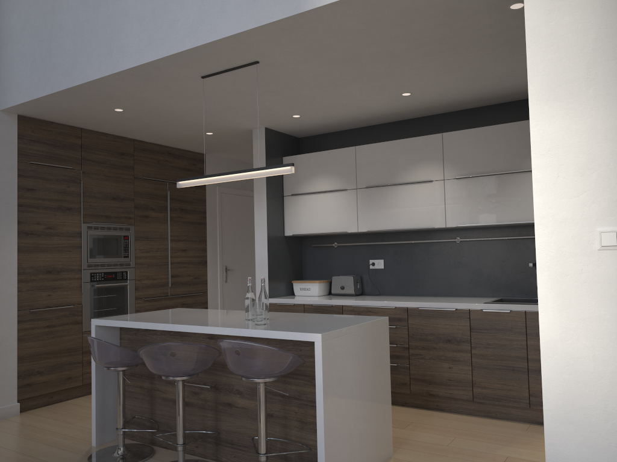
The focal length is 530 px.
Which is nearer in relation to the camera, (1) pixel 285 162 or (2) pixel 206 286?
(1) pixel 285 162

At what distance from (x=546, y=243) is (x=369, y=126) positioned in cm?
332

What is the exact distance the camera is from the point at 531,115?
2142mm

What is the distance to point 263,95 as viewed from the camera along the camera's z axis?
4166 millimetres

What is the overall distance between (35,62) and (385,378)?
3.48m

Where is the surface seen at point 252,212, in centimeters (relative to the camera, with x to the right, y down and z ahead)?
(-74, -25, 709)

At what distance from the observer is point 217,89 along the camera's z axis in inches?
157

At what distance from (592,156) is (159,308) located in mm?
4657

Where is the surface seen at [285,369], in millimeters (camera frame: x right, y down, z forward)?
(-115, 687, 2654)

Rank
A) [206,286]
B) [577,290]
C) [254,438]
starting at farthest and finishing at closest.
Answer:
[206,286] → [254,438] → [577,290]

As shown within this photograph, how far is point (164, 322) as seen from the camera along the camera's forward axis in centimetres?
331

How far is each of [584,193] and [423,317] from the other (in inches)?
92.8

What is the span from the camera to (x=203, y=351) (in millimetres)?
2987

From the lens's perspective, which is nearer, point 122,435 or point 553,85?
point 553,85

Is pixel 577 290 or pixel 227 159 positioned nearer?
pixel 577 290

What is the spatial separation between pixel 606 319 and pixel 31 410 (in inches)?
174

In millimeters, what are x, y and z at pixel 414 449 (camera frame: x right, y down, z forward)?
(671, 1382, 3371)

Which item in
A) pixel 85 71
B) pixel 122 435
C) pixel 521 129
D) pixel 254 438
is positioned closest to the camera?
pixel 254 438

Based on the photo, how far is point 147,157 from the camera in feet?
18.5

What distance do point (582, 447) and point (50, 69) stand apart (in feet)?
13.4

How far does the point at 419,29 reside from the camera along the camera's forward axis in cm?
302

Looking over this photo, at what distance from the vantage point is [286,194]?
5338 mm

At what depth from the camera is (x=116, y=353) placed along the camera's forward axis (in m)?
3.23
